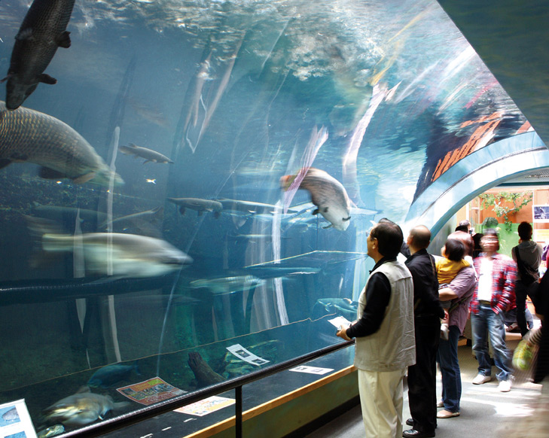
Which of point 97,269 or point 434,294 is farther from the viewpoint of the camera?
point 97,269

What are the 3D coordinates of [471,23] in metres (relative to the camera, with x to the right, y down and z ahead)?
(0.96, -0.96, 2.17)

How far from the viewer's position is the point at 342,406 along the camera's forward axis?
453 cm

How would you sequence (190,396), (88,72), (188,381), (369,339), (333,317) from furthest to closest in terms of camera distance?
(333,317), (188,381), (88,72), (369,339), (190,396)

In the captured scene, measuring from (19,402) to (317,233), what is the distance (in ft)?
19.2

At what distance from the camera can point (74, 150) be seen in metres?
4.24

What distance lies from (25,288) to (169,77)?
255 centimetres

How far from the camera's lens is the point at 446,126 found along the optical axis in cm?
771

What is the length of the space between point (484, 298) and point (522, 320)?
6.70 ft

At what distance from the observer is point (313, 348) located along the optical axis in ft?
28.0

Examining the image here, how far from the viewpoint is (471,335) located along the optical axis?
285 inches

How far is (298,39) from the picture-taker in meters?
4.94

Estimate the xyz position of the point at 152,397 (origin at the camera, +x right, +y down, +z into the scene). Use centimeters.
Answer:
(-154, 225, 558)

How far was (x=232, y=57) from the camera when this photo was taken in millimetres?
4941

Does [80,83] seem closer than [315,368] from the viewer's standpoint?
Yes

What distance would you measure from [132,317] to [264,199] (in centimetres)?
257

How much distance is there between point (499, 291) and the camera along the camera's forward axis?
507 cm

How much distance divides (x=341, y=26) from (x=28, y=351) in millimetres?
4527

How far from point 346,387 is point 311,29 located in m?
3.82

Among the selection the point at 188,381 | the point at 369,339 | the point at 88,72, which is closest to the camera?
the point at 369,339

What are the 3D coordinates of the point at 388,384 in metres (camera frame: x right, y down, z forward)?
(0.71, 1.03, 2.77)

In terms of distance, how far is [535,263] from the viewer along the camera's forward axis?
6297 mm
